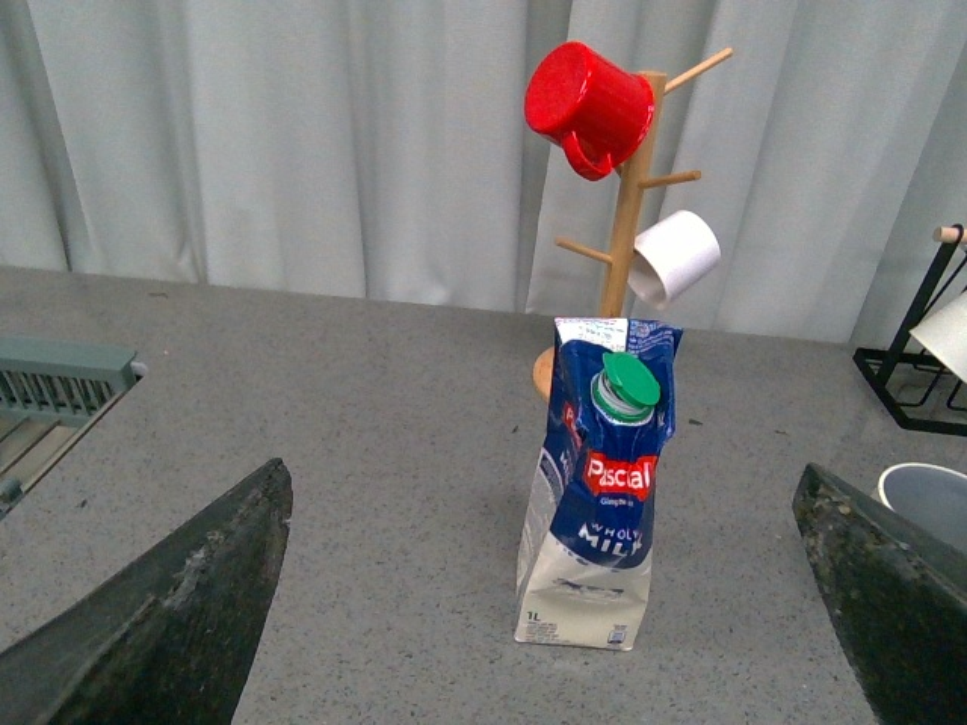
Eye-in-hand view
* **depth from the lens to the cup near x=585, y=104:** 0.406 m
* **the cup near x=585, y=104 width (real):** 0.091 m
